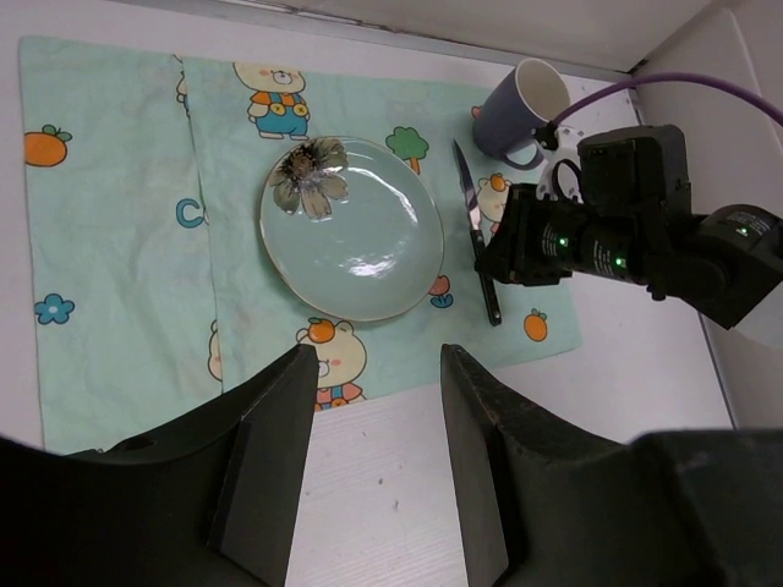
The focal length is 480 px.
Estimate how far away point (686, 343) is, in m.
0.703
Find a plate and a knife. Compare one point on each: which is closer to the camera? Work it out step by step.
Plate: at (351, 231), depth ≈ 49.5 cm
Knife: at (471, 202), depth ≈ 57.4 cm
Compare the depths: 49.5 < 57.4
Answer: plate
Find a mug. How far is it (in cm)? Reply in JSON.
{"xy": [531, 97], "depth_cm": 56.4}
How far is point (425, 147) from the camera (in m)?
0.569
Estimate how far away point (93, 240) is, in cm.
39.1
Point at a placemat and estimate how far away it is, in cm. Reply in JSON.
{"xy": [164, 302], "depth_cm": 40.4}
